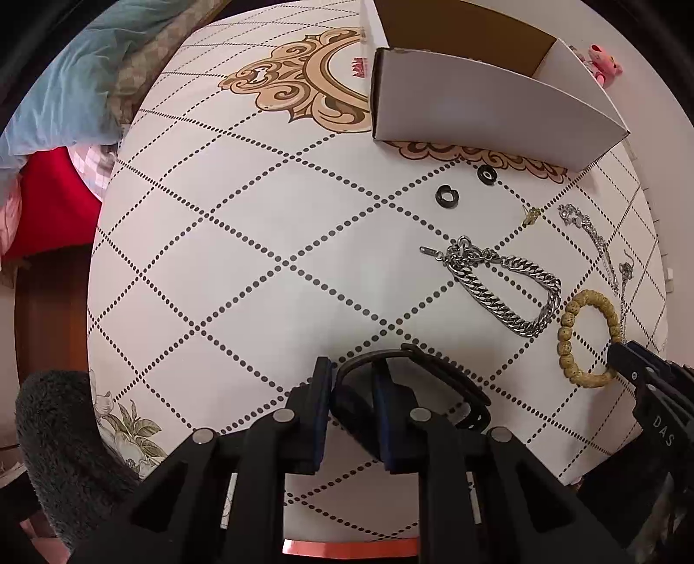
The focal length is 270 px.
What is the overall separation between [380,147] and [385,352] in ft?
0.390

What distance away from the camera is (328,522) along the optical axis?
116 millimetres

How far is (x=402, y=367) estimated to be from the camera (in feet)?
0.423

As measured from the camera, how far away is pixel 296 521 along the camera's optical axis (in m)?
0.117

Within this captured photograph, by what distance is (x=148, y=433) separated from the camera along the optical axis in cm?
12.4

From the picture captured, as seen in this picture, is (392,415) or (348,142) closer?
(392,415)

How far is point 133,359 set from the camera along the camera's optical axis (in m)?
0.130

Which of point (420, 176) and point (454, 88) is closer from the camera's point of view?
point (454, 88)

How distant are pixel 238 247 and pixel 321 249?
0.047m

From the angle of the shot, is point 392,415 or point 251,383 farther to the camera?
point 251,383

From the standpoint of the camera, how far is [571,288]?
13.1 cm

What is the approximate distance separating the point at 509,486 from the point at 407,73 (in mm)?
163

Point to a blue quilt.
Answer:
(65, 82)

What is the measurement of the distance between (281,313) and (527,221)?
157mm

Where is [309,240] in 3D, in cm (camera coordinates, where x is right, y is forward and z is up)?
(-2.1, 13.8, 2.9)

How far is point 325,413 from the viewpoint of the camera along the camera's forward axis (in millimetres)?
86

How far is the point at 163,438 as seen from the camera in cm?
12.4

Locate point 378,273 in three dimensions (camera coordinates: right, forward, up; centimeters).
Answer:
(1.5, 13.5, 1.1)
